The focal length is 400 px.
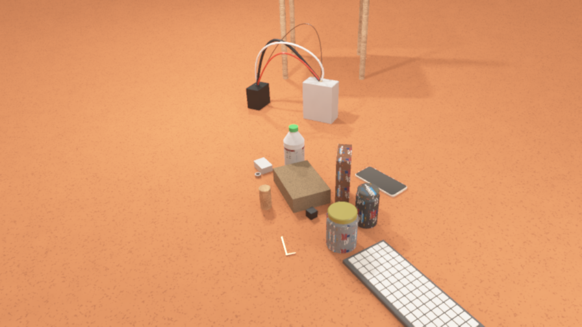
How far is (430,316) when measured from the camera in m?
0.83

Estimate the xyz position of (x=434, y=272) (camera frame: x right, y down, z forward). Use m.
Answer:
(0.339, 0.258, 0.951)

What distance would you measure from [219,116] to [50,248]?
0.83 m

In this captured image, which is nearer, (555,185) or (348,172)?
(348,172)

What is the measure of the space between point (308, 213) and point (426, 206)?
0.34 metres

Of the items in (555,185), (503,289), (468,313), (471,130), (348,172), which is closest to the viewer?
(468,313)

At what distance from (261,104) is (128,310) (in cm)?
104.6

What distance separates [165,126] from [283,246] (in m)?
0.86

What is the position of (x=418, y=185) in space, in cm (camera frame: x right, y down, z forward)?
(39.3, 6.7, 124.4)

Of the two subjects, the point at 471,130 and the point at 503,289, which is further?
the point at 471,130

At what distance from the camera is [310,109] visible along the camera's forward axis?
1617 mm

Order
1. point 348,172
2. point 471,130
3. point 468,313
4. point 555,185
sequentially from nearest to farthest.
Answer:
point 468,313
point 348,172
point 555,185
point 471,130

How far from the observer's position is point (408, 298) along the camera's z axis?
87.3cm

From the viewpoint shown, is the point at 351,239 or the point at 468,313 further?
the point at 351,239

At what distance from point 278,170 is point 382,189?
12.56 inches

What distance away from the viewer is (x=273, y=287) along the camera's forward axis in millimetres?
933

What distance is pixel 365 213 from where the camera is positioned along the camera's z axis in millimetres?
1052

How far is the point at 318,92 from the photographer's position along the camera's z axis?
155.9 centimetres

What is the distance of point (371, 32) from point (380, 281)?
2152mm

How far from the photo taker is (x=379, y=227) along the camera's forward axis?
3.576ft

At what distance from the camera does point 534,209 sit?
112.8cm

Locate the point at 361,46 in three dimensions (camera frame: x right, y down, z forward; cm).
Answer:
(33.2, -55.3, 190.7)

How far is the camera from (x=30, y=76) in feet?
7.23
